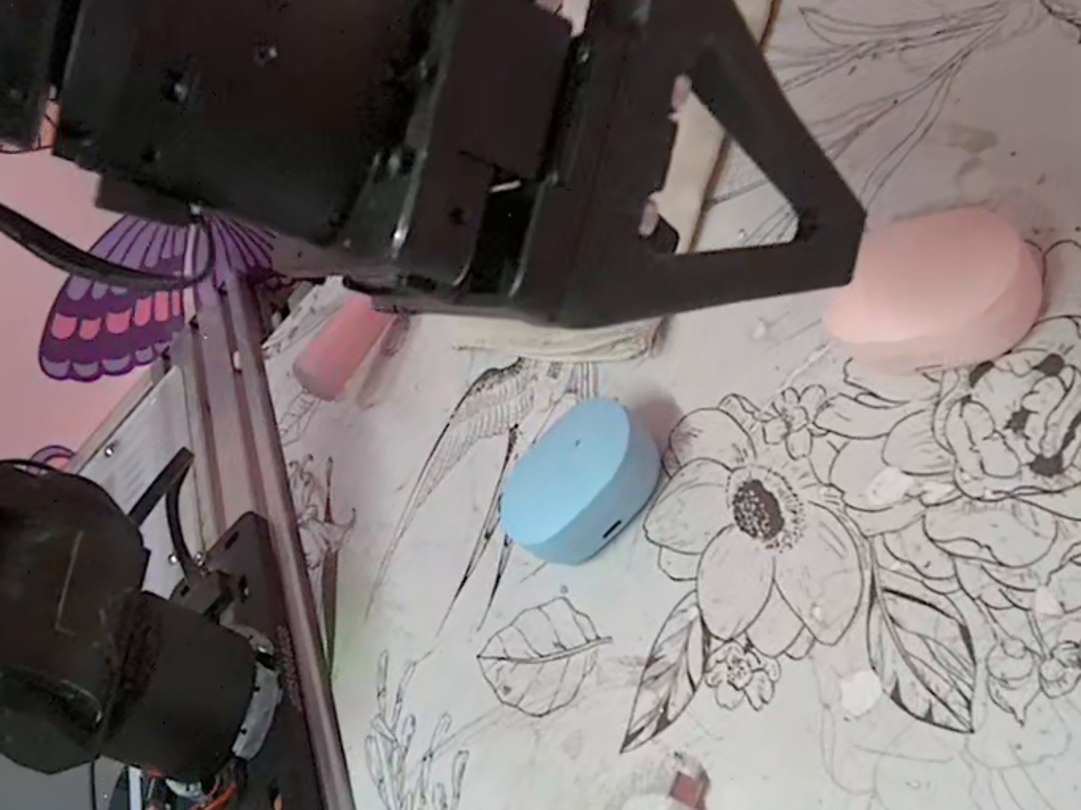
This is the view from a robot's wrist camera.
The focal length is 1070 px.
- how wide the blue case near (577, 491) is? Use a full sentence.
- The blue case near (577, 491) has a width of 0.056 m.
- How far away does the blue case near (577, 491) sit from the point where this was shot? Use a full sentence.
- From the viewpoint of this photo, the blue case near (577, 491) is 0.365 m away.
